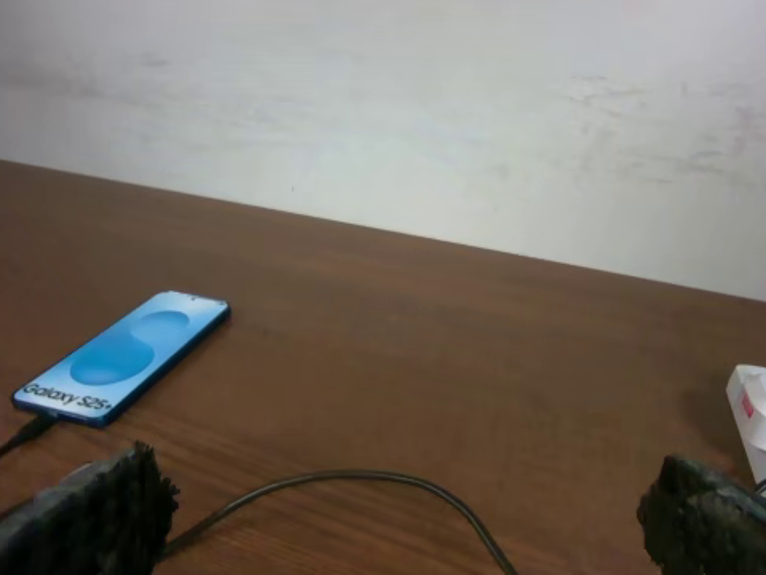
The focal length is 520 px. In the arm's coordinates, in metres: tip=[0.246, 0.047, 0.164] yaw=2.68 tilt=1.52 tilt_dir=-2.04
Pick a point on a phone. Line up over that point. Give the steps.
Phone: pixel (94, 382)
Spot straight below the gripper: below the image
Offset right in the image ≈ -0.212 m
Offset up in the image ≈ 0.217 m
Image right, in the arm's axes = (cos(yaw), sin(yaw)) = (cos(2.68), sin(2.68)) = (-0.895, 0.445)
Image up, in the arm's axes = (-sin(yaw), cos(yaw)) = (-0.445, -0.895)
Move = offset right · image right + offset up · image up = -0.212 · (-0.895, 0.445) + 0.217 · (-0.445, -0.895) = (0.093, -0.289) m
New position = tip + move = (0.246, 0.047) + (0.093, -0.289) = (0.339, -0.242) m
Distance to move = √(0.093² + (-0.289)²) = 0.304 m
Lined up to begin with (within 0.02 m)? 0.304 ≥ 0.02, so no
